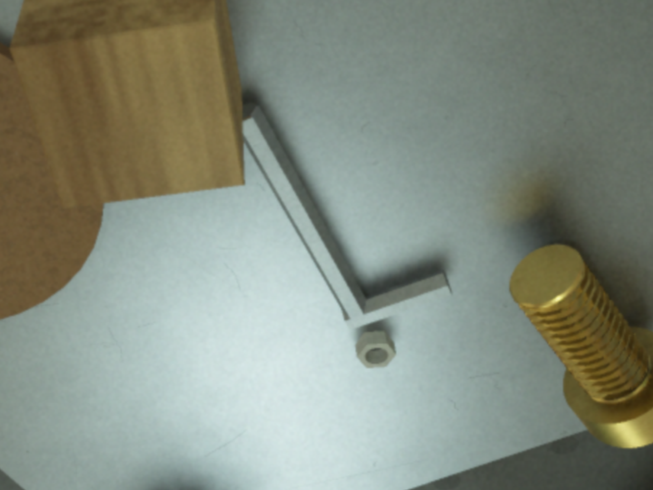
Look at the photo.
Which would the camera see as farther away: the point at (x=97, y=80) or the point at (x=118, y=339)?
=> The point at (x=118, y=339).
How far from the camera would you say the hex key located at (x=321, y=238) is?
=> 25.8 cm.
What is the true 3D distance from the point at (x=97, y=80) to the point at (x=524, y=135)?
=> 10.9 cm.
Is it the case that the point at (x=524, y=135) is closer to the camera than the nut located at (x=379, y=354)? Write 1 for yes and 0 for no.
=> 1
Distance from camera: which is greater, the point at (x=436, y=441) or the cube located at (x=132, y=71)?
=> The point at (x=436, y=441).
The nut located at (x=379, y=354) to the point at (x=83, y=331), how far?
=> 8.3 cm.
